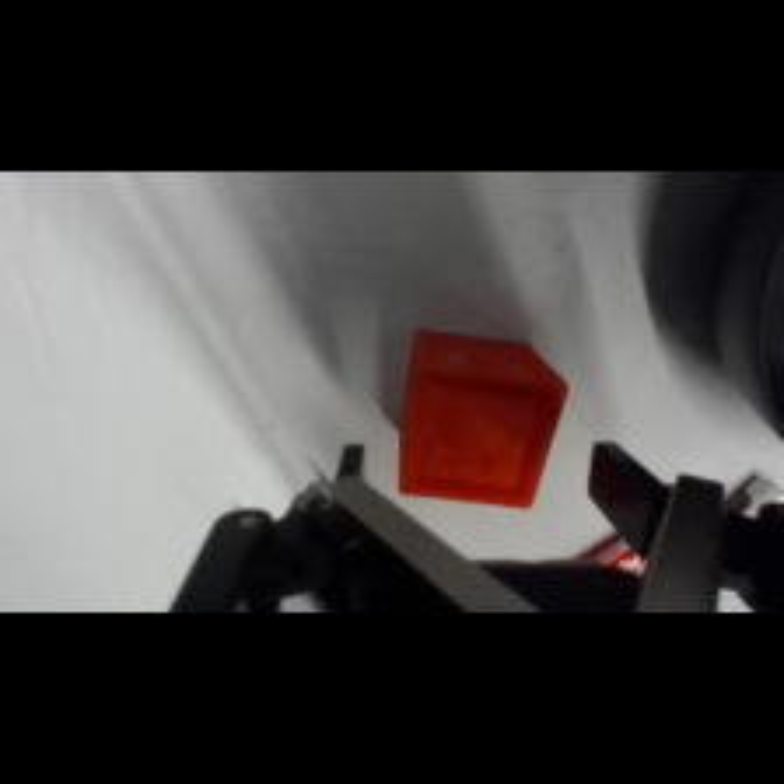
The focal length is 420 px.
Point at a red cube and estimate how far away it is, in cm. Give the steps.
Position in the image: (481, 421)
Endpoints: (408, 412), (554, 431)
Size in pixels = √((554 − 408)² + (431 − 412)²) = 147 px
True size ≈ 5.6 cm
Depth = focal length × true size / size in pixels = 420 × 5.6 / 147 = 16.0 cm
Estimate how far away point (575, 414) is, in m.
0.21
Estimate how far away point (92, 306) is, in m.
0.20
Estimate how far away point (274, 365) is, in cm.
20.4
